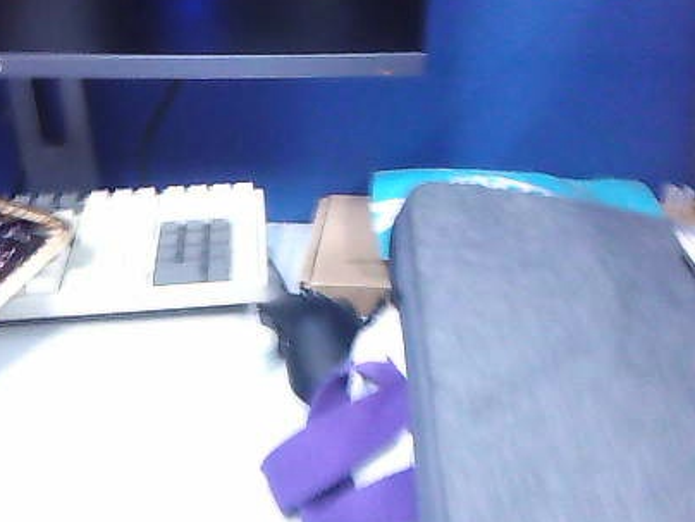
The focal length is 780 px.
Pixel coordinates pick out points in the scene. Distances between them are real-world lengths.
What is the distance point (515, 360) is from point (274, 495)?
0.452ft

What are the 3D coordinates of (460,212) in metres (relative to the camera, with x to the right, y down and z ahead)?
(0.070, -0.030, 0.498)

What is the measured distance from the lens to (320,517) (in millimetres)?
364

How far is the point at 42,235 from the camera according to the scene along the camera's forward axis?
1.801ft

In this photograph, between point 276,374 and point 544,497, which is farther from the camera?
point 276,374

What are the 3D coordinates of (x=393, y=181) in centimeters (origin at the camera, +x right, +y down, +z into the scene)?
(3.8, -6.6, 65.7)

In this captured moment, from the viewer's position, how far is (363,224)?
66.7 centimetres

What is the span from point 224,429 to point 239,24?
270 mm

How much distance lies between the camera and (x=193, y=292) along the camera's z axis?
1.825 ft

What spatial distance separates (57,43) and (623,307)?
1.335 feet

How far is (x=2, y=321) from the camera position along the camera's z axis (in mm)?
576

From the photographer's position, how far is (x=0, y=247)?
0.536m

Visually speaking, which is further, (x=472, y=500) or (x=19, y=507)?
(x=19, y=507)

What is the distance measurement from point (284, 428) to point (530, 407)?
15.9 centimetres

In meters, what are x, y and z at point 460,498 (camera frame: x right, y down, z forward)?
(0.045, 0.095, 0.315)

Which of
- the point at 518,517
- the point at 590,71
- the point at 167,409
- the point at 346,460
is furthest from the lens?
the point at 590,71

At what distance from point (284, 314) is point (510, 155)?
11.49 inches

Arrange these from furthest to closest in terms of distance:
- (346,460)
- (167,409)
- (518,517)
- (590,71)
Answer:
(590,71) > (167,409) > (346,460) > (518,517)

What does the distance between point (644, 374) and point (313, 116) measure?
40.5 cm

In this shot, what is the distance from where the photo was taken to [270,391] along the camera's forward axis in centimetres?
49.3

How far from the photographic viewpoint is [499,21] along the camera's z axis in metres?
0.656

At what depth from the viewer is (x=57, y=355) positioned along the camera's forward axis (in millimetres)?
533

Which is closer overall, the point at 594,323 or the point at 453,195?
the point at 594,323
